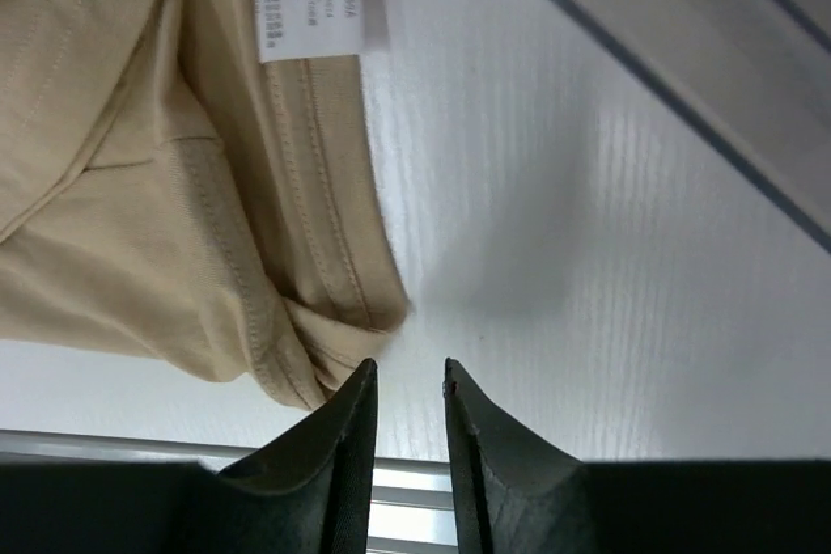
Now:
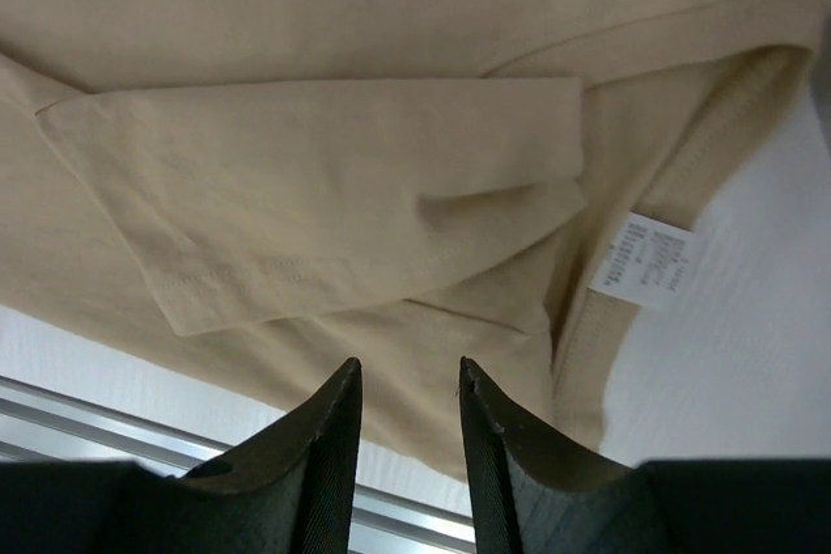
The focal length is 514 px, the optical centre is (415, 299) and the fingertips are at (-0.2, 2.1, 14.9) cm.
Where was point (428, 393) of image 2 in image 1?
[156, 269]
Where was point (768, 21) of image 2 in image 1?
out of view
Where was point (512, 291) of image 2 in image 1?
[169, 108]
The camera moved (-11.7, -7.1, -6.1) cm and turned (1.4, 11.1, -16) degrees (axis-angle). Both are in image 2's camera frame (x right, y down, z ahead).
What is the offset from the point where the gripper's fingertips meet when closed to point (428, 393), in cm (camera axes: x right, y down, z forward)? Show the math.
In image 1: (156, 269)
Lens distortion: small
Corrected for the turn = (156, 269) rotated by (-1.4, -11.1, 16) degrees = (38, 185)
Disparity in x = 38 - 428 = -390 px
Pixels from centre = 38 - 415 = -377 px
Depth = (focal length × move right - pixels from centre × move ahead) / disparity = (514 × (-11.7) - (-377) × (-6.1)) / (-390) = (-6013.8 - 2299.7) / (-390) = -8313.5 / (-390) = 21.3 cm
Right of the camera = (x - centre x) × depth / focal length = (428 - 415) × 21.3 / 514 = 0.5 cm
Down from the camera = (y - centre y) × depth / focal length = (393 - 299) × 21.3 / 514 = 3.9 cm
Offset = (right, down, depth) - fingertips = (0.5, 3.9, 21.3) - (-0.2, 2.1, 14.9) = (0.7, 1.8, 6.4) cm
Between the fingers? no
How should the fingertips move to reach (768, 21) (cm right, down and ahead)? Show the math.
In image 1: out of view, so can't triangulate
Depth by eye ≈ 14.8 cm
Right of the camera ≈ 10.3 cm
Down from the camera ≈ -8.1 cm
Offset = (right, down, depth) - fingertips = (10.3, -8.1, 14.8) - (-0.2, 2.1, 14.9) = (10.5, -10.2, -0.1) cm
Between the fingers? no
